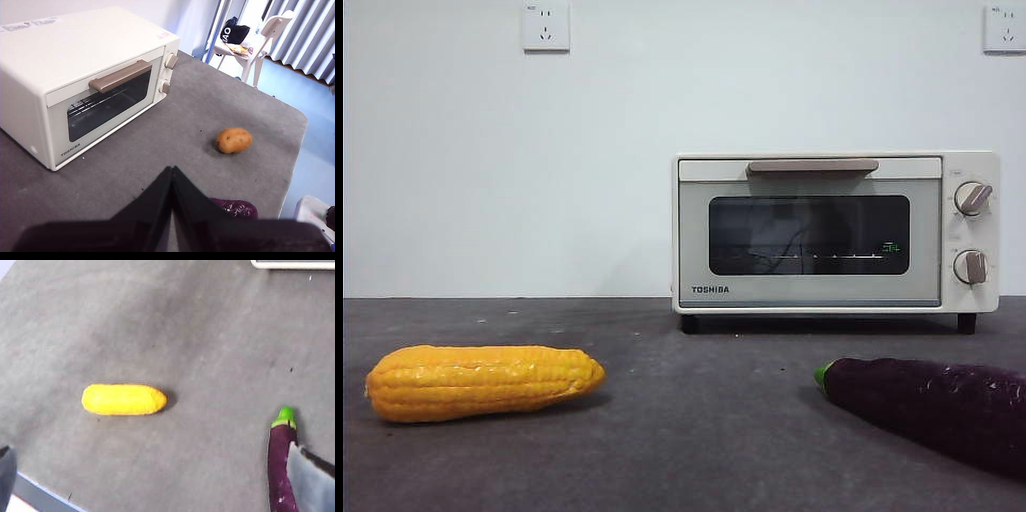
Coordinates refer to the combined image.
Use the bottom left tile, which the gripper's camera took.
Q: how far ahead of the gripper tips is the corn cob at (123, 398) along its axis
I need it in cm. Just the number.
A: 36.7
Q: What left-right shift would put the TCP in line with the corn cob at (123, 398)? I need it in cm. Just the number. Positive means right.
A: -4.5
